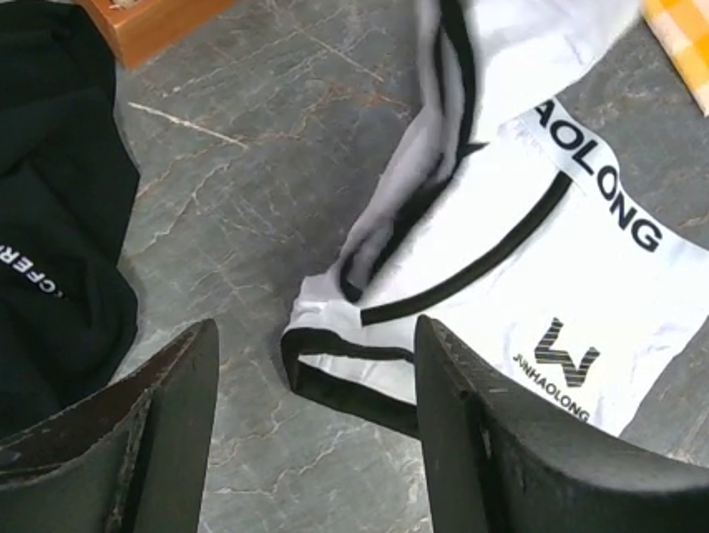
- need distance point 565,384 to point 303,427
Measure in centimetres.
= 15.0
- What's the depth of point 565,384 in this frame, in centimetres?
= 37.3
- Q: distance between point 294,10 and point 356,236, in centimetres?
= 13.7
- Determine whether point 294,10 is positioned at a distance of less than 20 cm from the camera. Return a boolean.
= False
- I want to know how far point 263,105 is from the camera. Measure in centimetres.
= 35.9
